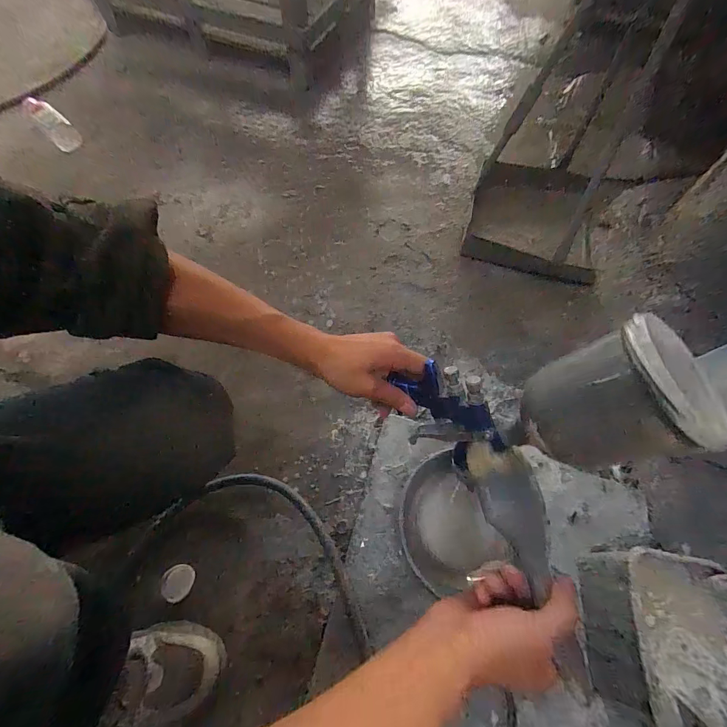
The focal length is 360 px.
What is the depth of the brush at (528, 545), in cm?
29.6
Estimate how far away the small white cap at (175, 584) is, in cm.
49.2
